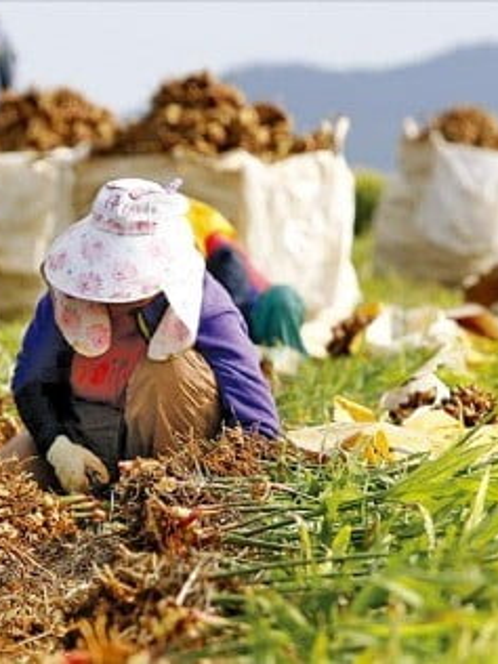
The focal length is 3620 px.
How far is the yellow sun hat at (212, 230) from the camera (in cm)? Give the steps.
Edge pixels: (187, 197), (213, 250)
True size ≈ 18.4 cm
Size in the image = sqrt((213 - 187)^2 + (250 - 197)^2) = 59 px
Depth = focal length * true size / size in the image = 3620 * 18.4 / 59 = 1128.9 cm
